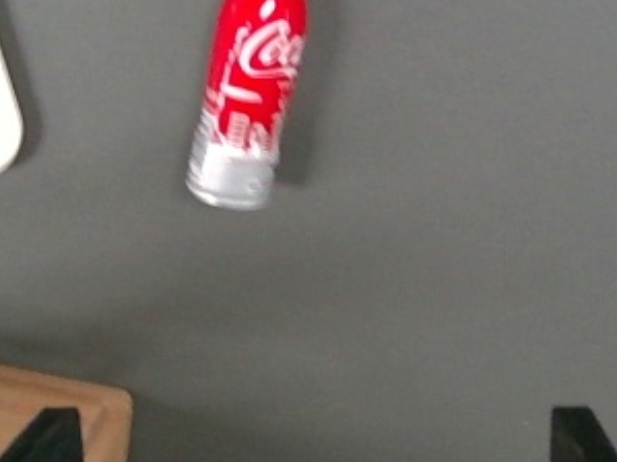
[request] In terms of distance from the camera, does the spot at (9, 361) exceed the spot at (60, 427)? Reply YES or NO.
[reply] YES
[request] Report the depth value at the spot at (450, 440). [cm]
[reply] approximately 59.3 cm
[request] Quick one: depth of the spot at (368, 271), in cm?
[reply] approximately 54.5 cm
[request] What is the distance between the camera and the spot at (554, 258), in cm?
[reply] approximately 52.8 cm
